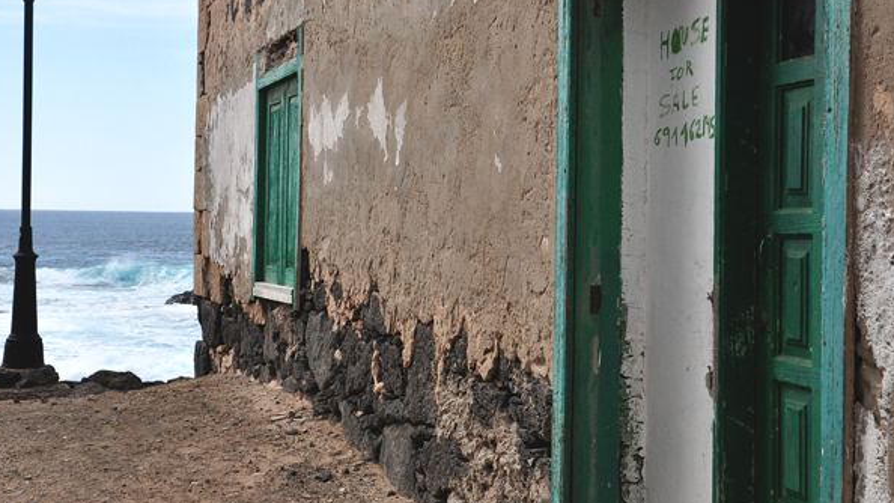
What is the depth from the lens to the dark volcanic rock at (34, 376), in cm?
789.5
